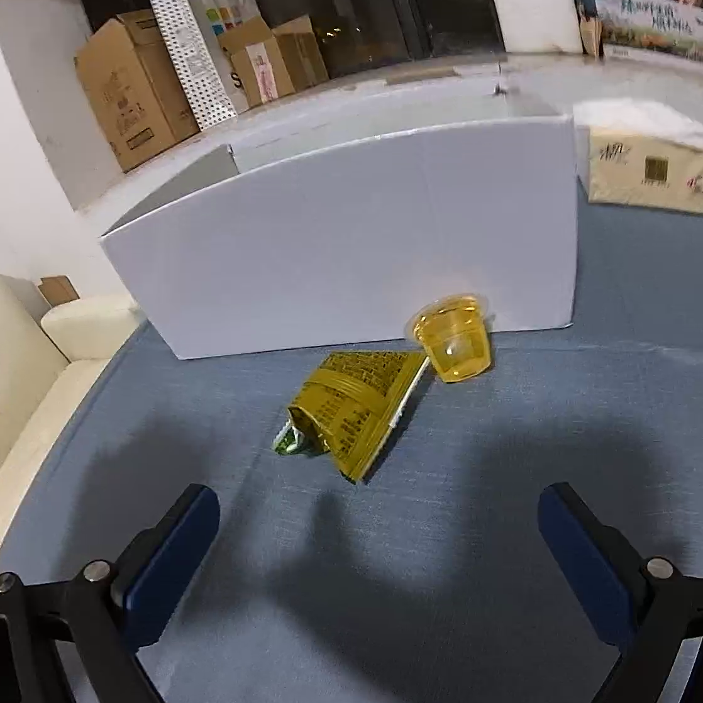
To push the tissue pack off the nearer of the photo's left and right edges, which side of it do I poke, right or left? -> Left.
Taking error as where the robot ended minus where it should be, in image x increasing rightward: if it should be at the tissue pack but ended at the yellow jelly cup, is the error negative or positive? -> Negative.
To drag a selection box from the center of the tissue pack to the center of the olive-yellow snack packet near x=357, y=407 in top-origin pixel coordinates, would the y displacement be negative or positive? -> Positive.
